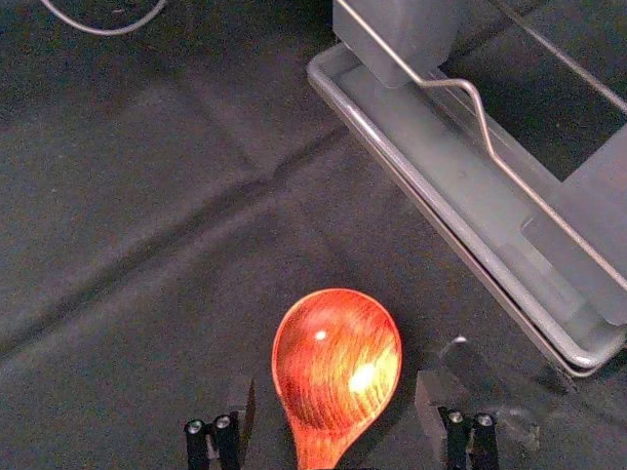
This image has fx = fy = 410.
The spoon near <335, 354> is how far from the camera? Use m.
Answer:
0.198
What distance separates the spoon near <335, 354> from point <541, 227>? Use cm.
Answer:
11.1
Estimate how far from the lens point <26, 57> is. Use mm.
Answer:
291
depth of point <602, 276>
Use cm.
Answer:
16.3
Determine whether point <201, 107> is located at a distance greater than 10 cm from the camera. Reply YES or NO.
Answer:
YES.
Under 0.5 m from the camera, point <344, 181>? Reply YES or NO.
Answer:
YES.
